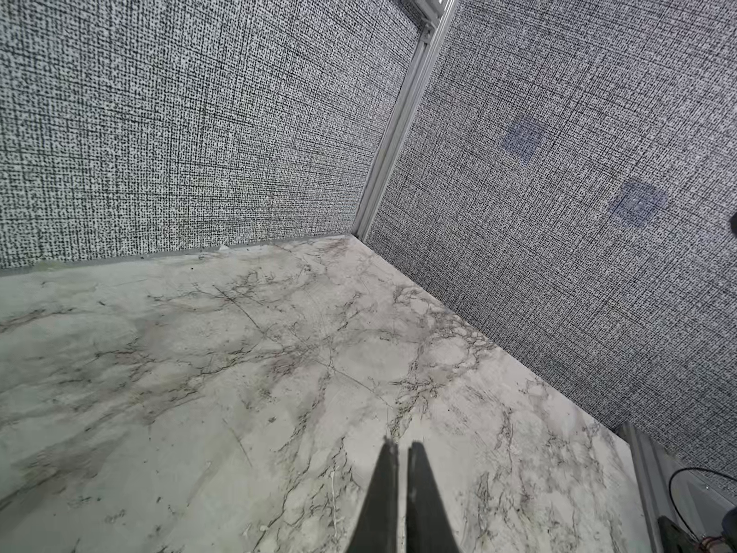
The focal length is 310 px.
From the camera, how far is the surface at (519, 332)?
64.8 centimeters
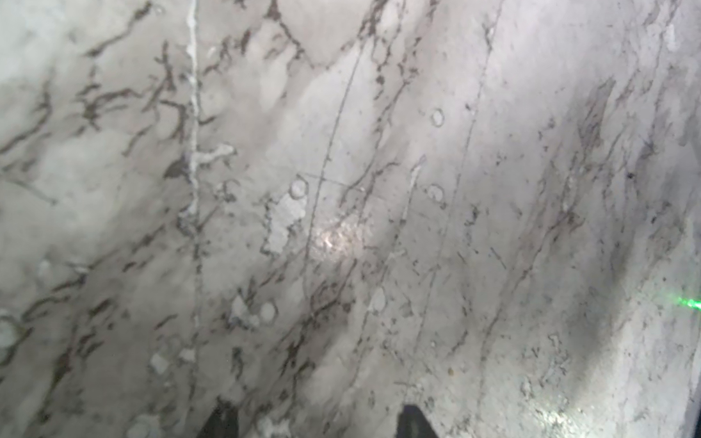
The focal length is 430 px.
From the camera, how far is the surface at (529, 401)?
18.0 centimeters
